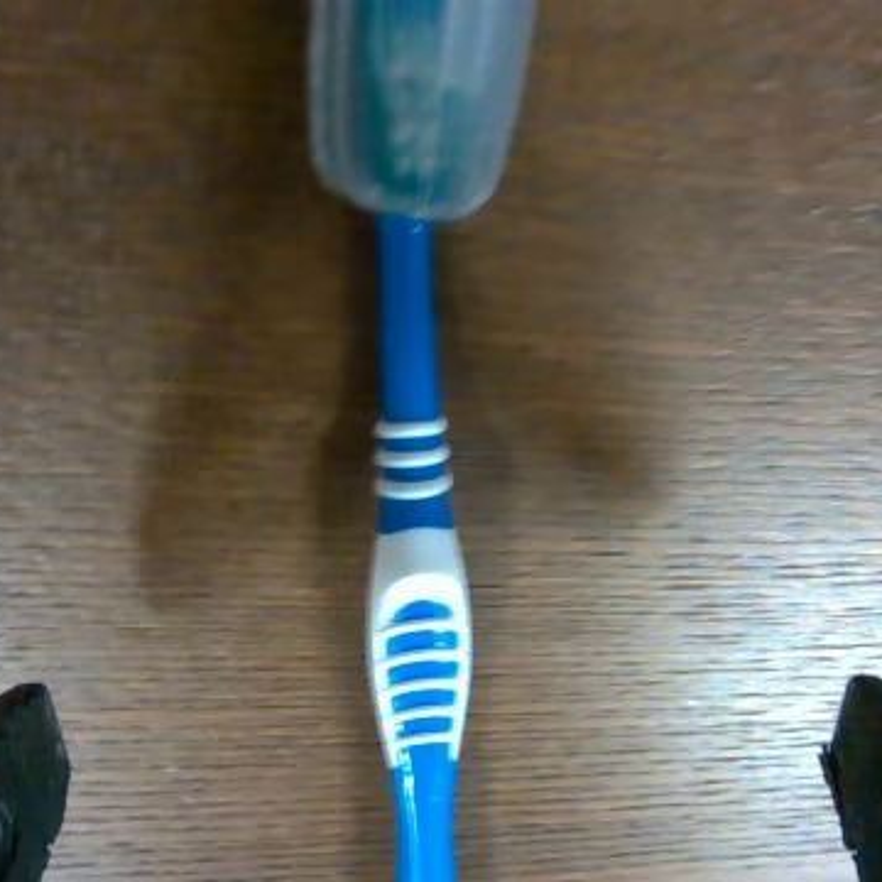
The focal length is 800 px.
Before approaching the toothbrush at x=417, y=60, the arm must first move 0.3 centimetres to the left and 7.2 centimetres up.
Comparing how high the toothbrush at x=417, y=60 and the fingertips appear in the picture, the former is higher.
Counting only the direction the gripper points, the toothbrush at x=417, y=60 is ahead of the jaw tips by 1.3 centimetres.
